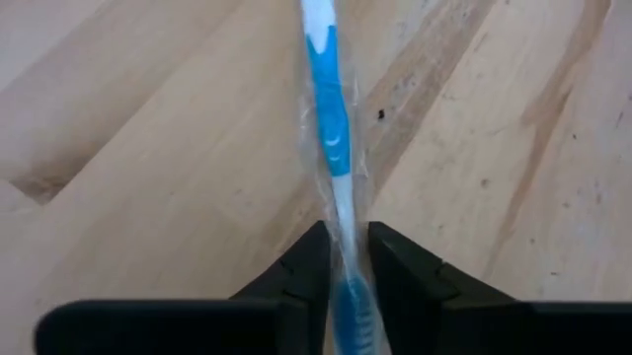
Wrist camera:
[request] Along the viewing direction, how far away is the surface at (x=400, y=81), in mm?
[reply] 118 millimeters
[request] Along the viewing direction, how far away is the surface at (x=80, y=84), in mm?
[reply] 105 millimeters
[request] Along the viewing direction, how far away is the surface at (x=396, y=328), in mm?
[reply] 79 millimeters
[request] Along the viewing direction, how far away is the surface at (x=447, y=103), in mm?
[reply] 118 millimeters
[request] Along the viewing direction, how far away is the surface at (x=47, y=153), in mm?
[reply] 99 millimeters
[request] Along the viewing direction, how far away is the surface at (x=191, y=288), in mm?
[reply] 95 millimeters
